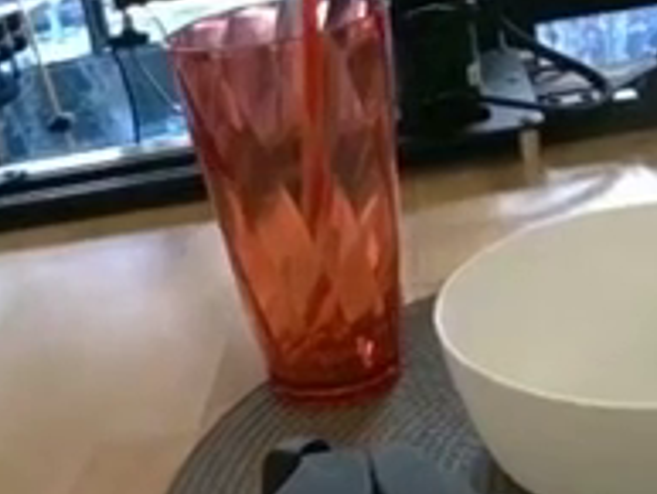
Operator: Which is closest to the camera between point x=83, y=229 and point x=325, y=434? Answer in a sentence.
Robot: It's point x=325, y=434.
Operator: Where along the depth axis is point x=348, y=151, counting from the camera? (in cm) Roughly is fine. Tell me briefly.
Robot: Depth: 44 cm.
Operator: What's the camera's distance to point x=79, y=284? (in cm) Roughly is fine. Tell me briefly.
Robot: Looks like 67 cm.
Operator: How much farther away does point x=32, y=236 sit than point x=611, y=335? (in cm) Roughly is fine. Answer in a sentence.
Robot: Depth difference is 33 cm.
Operator: For this image, determine the depth of point x=131, y=383. (in cm) Roughly is fine. Answer in a sentence.
Robot: I'd say 53 cm.
Operator: Judging from the image, how far is point x=611, y=335 from point x=131, y=383? (in cm) Roughly is fine. Tell me briefly.
Robot: About 23 cm.
